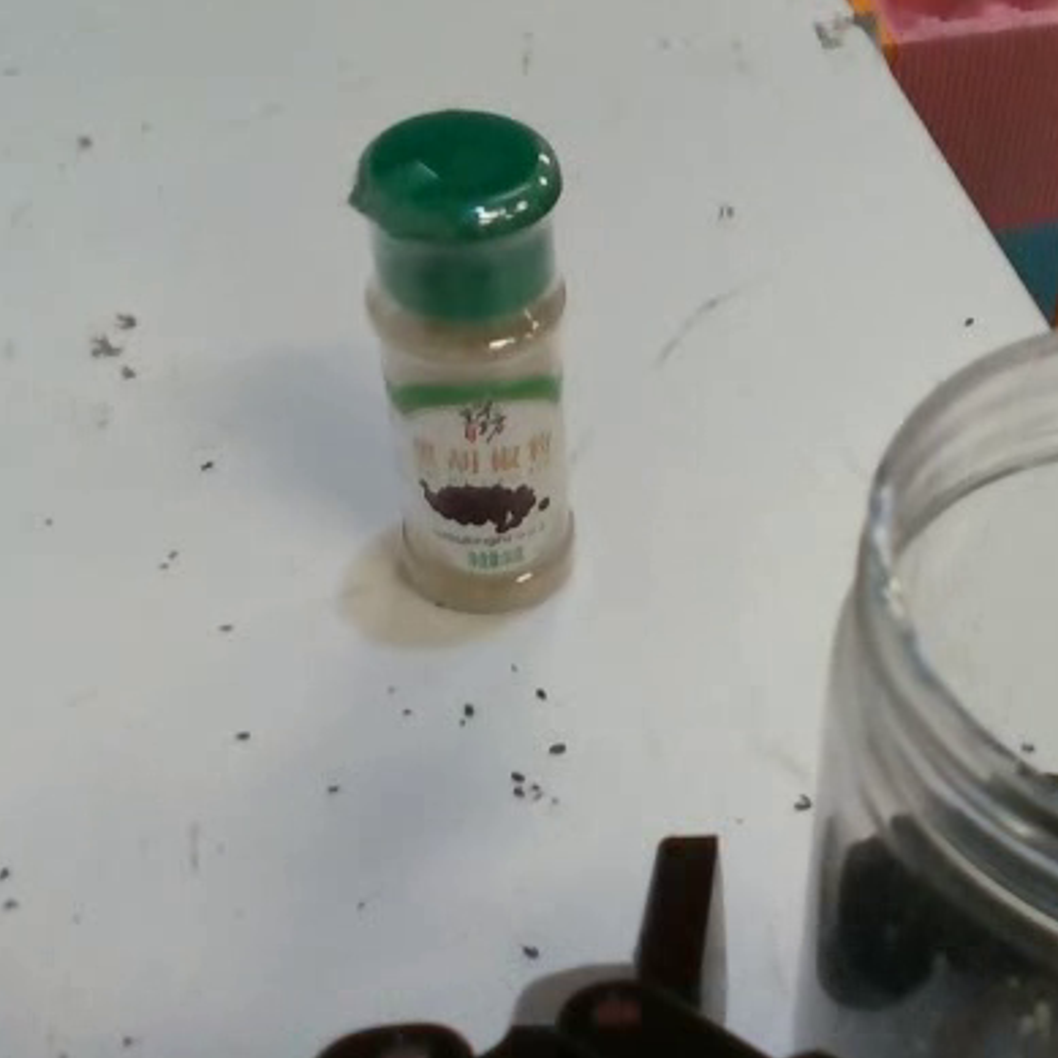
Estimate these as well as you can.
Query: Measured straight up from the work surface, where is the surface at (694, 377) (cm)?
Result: 0.0 centimetres
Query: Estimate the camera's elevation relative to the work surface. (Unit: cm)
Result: 27.6 centimetres
